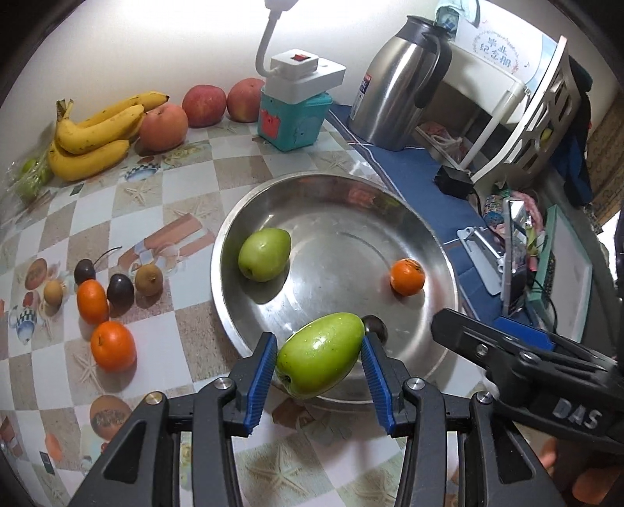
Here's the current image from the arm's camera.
Question: Which of pixel 483,428 and pixel 239,280 is at the front, depth-wise?
Answer: That would be pixel 483,428.

Question: From the camera, how far is pixel 352,351?
Answer: Looks like 12.0 centimeters.

Question: From this vantage point, how far off is pixel 181,306?
Answer: That's 17.8 centimeters.

Question: Along the viewing direction, how far away is pixel 425,225?
Answer: Maybe 25.0 centimeters.

Question: How far away does pixel 304,341 sit from the point where this was shot?
Answer: Approximately 11.7 centimeters.

Question: Q: distance between pixel 372,355 and pixel 239,280?
Answer: approx 12.9 centimeters

Question: Can you tell how far pixel 372,355 is from the camera?
Answer: Its depth is about 9.9 centimeters.

Question: I want to know how far pixel 181,306 is from pixel 425,225.
Answer: Estimated: 26.2 centimeters.

